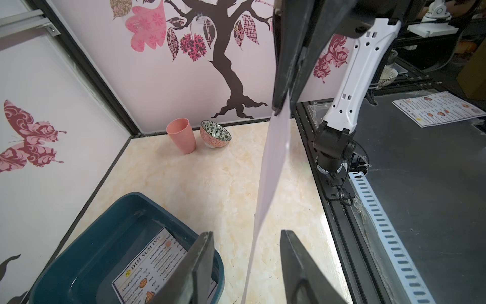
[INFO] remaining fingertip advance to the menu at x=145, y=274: 0.158 metres.
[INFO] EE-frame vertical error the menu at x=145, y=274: 0.326 metres down.
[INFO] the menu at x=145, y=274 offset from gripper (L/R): 0.222 metres to the left.
